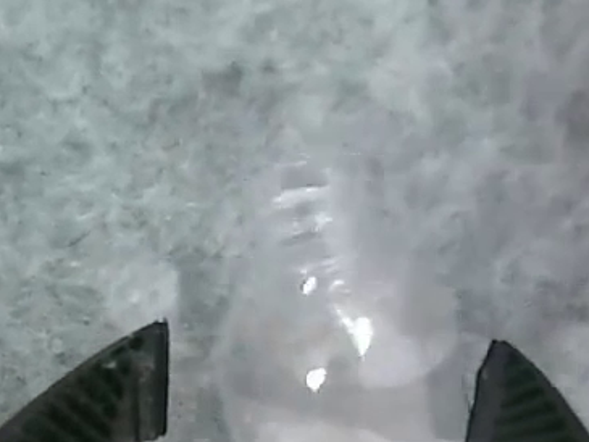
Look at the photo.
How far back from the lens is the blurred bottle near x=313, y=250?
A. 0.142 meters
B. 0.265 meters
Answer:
A
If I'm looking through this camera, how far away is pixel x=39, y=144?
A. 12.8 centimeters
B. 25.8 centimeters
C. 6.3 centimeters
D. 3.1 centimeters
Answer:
A
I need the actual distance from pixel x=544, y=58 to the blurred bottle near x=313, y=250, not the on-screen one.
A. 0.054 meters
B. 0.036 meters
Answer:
A
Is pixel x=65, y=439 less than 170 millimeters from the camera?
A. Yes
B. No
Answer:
A
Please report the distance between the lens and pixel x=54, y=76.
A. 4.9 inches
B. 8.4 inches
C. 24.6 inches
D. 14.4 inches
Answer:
A
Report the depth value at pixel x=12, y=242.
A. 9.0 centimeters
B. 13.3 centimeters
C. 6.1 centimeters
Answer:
B
